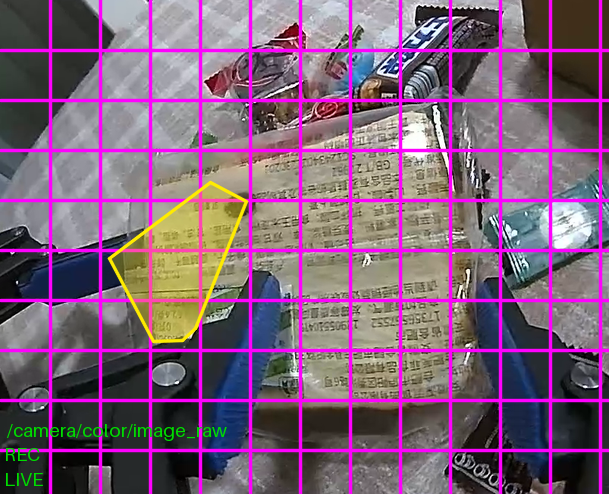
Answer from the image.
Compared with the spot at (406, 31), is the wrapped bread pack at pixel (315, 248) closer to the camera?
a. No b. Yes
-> b
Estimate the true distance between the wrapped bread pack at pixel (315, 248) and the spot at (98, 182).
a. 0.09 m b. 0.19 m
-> b
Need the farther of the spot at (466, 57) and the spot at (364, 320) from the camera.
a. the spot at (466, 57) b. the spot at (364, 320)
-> a
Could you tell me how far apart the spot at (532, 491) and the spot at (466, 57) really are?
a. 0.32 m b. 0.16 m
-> b
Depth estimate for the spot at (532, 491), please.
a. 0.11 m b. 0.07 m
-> a
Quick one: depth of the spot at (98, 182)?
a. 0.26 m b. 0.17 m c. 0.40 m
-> a
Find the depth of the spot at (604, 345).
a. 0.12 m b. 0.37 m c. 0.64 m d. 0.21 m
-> a
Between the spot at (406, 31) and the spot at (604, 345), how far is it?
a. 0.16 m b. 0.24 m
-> a
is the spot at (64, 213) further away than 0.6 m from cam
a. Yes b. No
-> b
